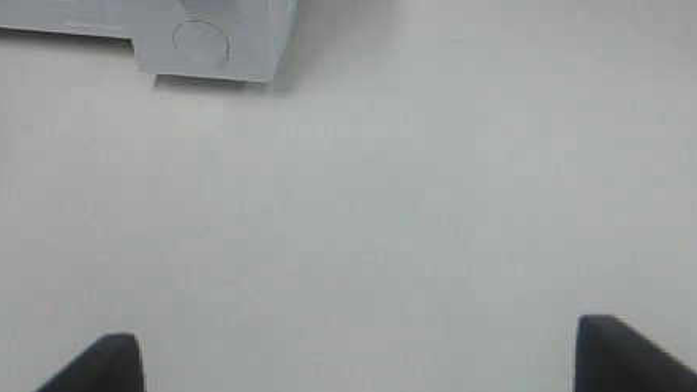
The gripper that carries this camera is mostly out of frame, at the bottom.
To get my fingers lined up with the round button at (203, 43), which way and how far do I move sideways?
It's 8.5 cm left.
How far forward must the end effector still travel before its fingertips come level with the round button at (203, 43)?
The round button at (203, 43): 40.0 cm.
